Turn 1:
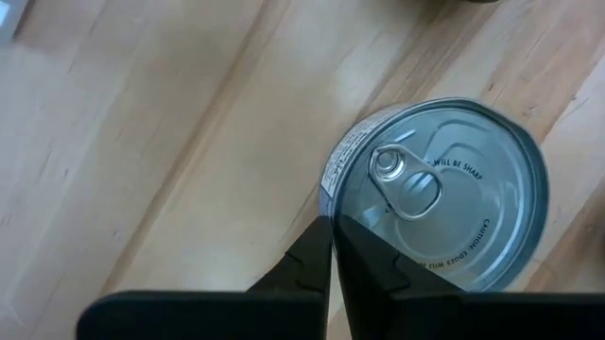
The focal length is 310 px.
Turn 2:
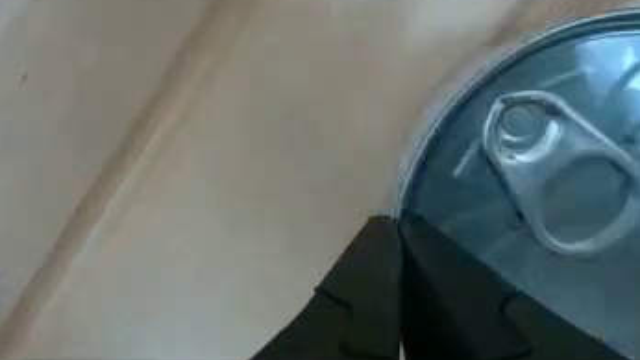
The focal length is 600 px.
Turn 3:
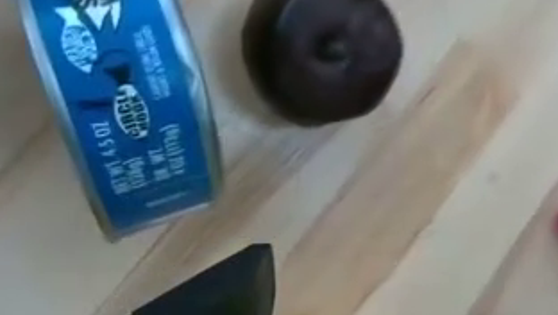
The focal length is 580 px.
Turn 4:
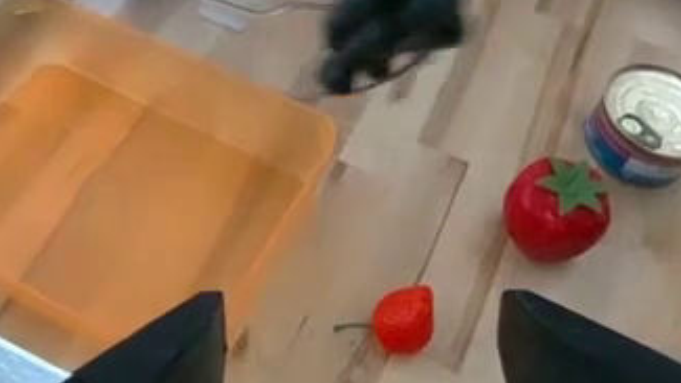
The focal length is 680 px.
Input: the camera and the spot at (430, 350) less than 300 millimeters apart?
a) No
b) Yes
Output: a
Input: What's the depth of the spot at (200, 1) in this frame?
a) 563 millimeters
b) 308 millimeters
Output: a
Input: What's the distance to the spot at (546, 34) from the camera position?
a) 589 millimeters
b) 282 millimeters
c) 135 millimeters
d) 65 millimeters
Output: a
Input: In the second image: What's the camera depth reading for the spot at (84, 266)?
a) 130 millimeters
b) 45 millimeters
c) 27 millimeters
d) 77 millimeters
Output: a
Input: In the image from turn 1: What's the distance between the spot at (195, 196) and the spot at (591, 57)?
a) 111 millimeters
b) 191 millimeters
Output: b
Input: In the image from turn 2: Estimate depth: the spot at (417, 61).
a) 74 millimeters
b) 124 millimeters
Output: b
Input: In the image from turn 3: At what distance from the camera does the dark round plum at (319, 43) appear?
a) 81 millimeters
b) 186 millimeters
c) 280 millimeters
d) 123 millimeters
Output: b
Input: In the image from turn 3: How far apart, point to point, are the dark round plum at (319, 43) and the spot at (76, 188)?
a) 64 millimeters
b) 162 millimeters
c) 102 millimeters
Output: c
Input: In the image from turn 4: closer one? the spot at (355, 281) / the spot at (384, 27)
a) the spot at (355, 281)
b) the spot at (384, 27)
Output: b
